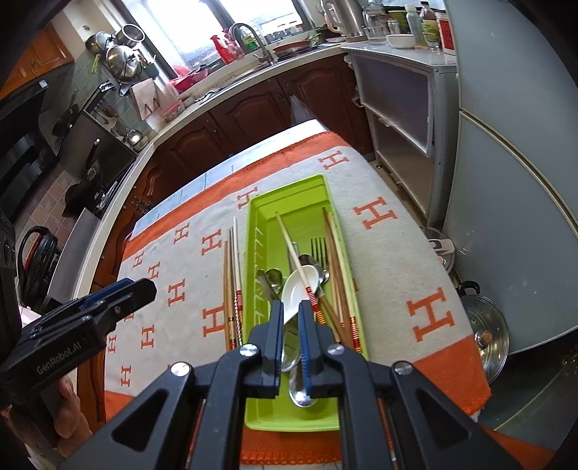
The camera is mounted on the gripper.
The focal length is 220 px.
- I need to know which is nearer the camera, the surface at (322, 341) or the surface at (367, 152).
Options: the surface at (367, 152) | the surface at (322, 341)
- the surface at (322, 341)
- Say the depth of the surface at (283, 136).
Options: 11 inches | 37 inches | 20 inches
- 20 inches
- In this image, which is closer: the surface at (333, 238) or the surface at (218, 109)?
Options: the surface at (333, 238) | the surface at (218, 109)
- the surface at (333, 238)
